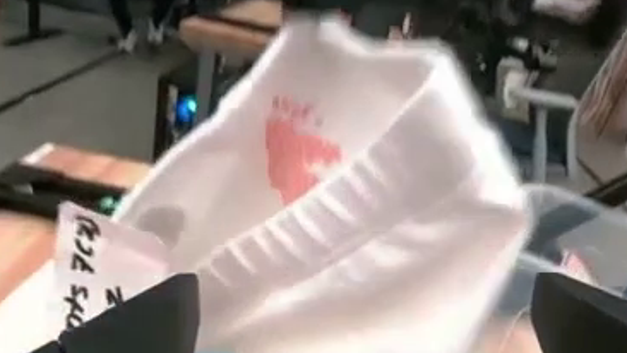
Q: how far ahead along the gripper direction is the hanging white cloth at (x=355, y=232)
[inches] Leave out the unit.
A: 0.9
